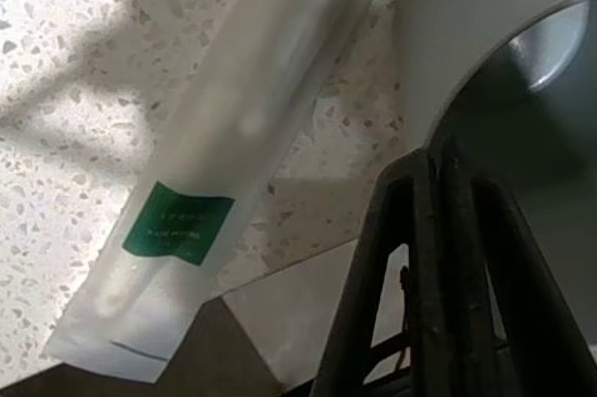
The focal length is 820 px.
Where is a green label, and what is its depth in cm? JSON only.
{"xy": [177, 224], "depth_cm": 26.1}
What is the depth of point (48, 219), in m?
0.269
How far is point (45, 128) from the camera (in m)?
0.254
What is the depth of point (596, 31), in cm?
22.6
